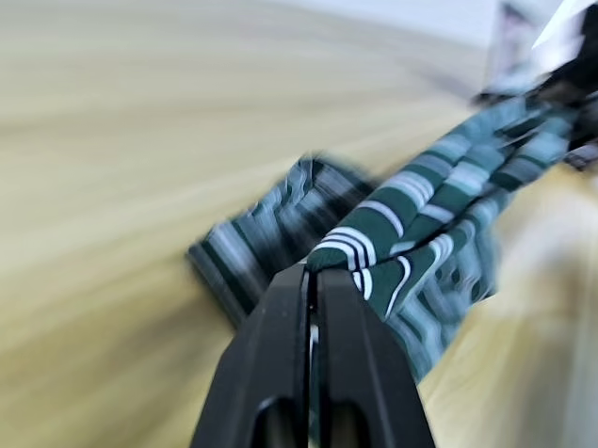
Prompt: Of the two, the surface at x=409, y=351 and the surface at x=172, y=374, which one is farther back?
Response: the surface at x=409, y=351

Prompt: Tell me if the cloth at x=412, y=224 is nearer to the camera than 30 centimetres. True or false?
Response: true

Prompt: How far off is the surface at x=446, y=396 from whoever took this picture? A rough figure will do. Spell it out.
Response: eighteen centimetres

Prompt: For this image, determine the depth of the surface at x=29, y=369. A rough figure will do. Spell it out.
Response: thirteen centimetres

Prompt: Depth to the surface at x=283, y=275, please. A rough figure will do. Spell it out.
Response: nine centimetres

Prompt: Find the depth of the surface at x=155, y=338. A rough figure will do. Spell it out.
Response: fifteen centimetres

